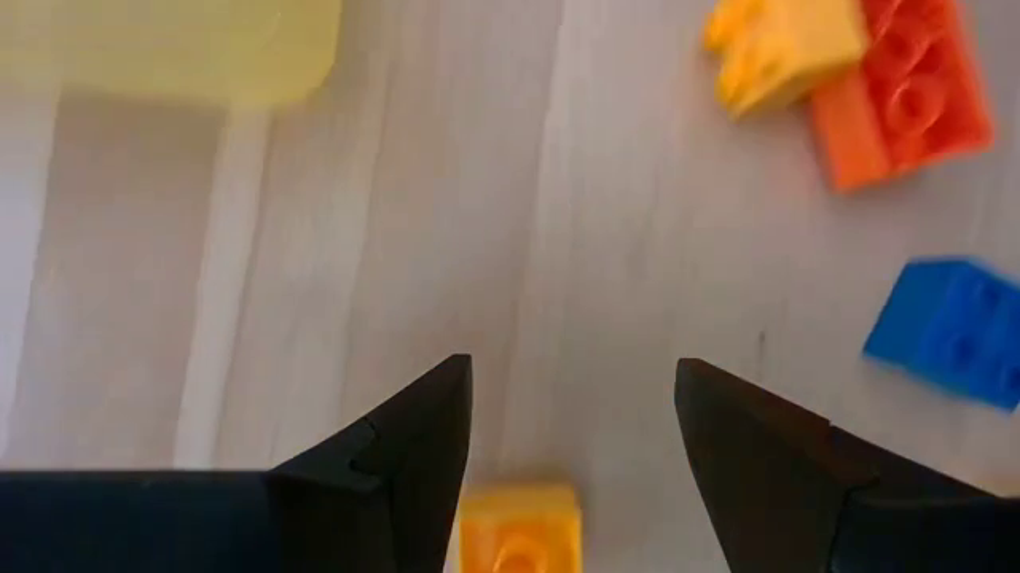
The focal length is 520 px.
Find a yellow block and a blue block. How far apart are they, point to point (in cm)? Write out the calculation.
Yellow block: pixel (784, 50), depth ≈ 12.6 cm
Blue block: pixel (957, 328), depth ≈ 13.6 cm
Gap in the image plane ≈ 8.7 cm
Depth gap = 13.6 − 12.6 = 1.0 cm
Distance = √(gap in the image plane² + depth gap²) = √(8.7² + 1.0²) = 8.8 cm
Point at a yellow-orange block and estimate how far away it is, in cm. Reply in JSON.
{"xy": [521, 526], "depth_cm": 13.3}
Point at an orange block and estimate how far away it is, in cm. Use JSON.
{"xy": [896, 86], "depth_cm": 13.4}
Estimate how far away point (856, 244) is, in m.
0.155
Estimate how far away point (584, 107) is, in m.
0.154
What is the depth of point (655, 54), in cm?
15.4
